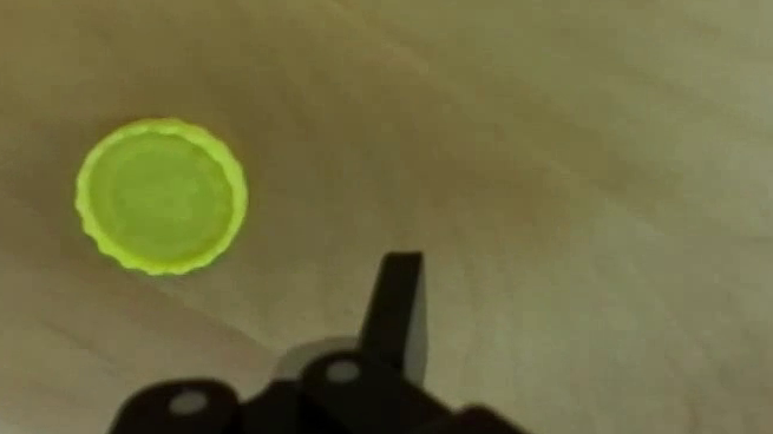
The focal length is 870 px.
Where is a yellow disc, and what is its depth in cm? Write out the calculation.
Position in the image: (161, 189)
Endpoints: (77, 196), (247, 196)
Apparent span = 247 - 77 = 170 px
Real span ≈ 3.3 cm
Distance = focal length · real span / apparent span = 870 · 3.3 / 170 = 16.9 cm
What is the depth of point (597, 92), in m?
0.181
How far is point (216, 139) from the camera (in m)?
0.176
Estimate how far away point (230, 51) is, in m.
0.171
